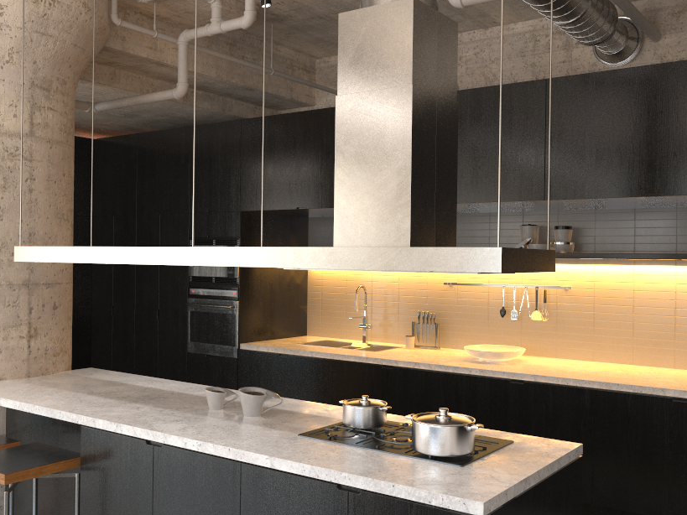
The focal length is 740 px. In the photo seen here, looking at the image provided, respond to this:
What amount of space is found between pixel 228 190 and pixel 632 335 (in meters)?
3.73

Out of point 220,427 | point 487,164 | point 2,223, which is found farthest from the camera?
point 487,164

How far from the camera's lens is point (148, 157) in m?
7.63

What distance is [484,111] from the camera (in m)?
5.43

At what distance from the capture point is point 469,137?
550 cm

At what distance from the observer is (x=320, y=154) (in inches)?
249

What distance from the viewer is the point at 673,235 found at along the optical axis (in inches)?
220

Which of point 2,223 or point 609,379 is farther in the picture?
point 609,379

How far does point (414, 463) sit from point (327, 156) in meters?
3.79

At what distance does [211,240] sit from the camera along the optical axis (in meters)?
7.09

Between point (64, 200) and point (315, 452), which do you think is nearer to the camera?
point (315, 452)

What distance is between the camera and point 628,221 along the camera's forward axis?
5.80m

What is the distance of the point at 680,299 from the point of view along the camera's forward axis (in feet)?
18.3

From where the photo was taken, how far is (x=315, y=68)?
7.67 m

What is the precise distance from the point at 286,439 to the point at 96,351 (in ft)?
17.8

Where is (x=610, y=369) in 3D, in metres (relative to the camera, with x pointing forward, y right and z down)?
(5.51, 1.99, 0.84)

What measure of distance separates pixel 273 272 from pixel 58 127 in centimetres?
276

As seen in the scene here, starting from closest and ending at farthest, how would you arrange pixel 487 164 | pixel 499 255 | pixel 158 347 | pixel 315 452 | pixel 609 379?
1. pixel 499 255
2. pixel 315 452
3. pixel 609 379
4. pixel 487 164
5. pixel 158 347

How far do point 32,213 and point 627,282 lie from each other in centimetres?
437

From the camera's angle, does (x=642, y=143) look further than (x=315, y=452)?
Yes

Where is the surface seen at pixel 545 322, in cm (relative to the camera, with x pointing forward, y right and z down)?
(618, 169, 54)

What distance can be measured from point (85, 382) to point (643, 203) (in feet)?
13.0

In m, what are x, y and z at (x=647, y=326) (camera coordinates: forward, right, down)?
(5.71, 2.34, 0.53)
